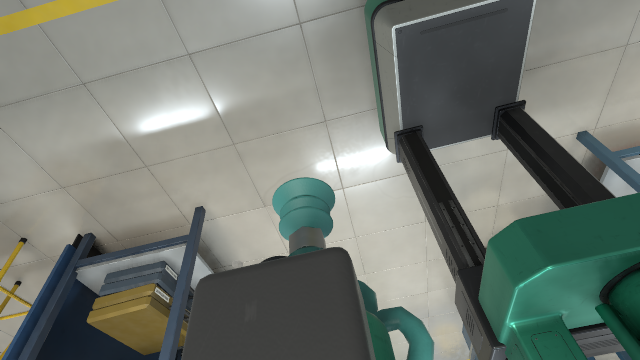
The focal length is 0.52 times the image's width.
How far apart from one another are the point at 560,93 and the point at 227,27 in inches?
54.03

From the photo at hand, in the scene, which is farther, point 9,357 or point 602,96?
point 602,96

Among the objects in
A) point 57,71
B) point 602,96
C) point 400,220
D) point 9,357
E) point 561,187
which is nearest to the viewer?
point 561,187

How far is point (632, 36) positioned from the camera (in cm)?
130.9

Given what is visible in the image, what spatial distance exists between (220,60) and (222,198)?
0.691 metres

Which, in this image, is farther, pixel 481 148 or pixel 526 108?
pixel 481 148

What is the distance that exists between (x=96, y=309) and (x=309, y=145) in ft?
3.817

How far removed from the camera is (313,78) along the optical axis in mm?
1296

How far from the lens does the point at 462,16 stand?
3.121ft

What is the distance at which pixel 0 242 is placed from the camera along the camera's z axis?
67.42 inches

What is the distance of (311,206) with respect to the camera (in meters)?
0.123

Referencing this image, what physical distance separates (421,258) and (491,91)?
51.84 inches

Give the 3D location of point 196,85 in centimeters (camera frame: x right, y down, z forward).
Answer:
(-45.9, -35.1, 127.0)

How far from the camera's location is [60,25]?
109.4 centimetres

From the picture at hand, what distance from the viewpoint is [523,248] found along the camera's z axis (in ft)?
1.651

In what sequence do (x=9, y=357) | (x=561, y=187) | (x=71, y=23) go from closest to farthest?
(x=561, y=187) < (x=71, y=23) < (x=9, y=357)

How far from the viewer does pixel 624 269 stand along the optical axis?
0.487 m

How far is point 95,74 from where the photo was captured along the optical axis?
120.7 centimetres

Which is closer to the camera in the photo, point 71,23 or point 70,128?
point 71,23

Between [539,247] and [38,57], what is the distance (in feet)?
4.968

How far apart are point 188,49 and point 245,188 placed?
67.4cm

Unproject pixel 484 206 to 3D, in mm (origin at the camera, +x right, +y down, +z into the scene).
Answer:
(911, 147, 1892)

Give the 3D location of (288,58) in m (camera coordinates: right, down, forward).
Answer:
(-0.114, -0.440, 1.236)
